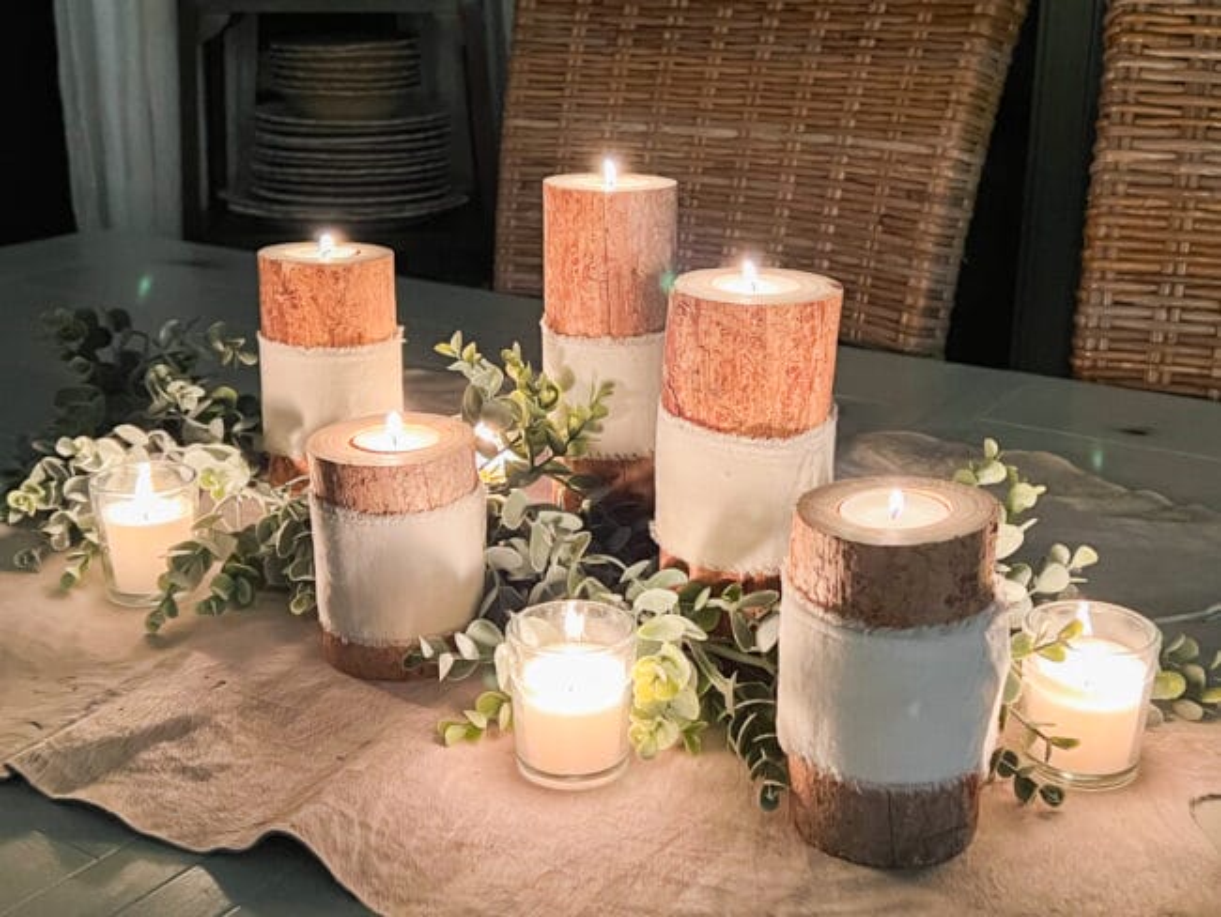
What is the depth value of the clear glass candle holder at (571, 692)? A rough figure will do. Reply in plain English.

The clear glass candle holder at (571, 692) appears at a camera distance of 101 centimetres.

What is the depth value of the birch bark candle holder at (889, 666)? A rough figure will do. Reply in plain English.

The birch bark candle holder at (889, 666) appears at a camera distance of 94 centimetres.

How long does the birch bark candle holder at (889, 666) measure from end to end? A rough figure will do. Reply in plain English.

A ruler laid along the birch bark candle holder at (889, 666) would read about 15 centimetres.

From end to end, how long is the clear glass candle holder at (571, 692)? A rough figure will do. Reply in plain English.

Lengthwise, the clear glass candle holder at (571, 692) comes in at around 8 centimetres.

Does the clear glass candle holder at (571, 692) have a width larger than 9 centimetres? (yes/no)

no

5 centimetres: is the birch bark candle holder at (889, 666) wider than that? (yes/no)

yes

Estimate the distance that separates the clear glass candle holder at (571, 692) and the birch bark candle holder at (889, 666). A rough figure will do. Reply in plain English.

Taking depth into account, the clear glass candle holder at (571, 692) and the birch bark candle holder at (889, 666) are 15 centimetres apart.

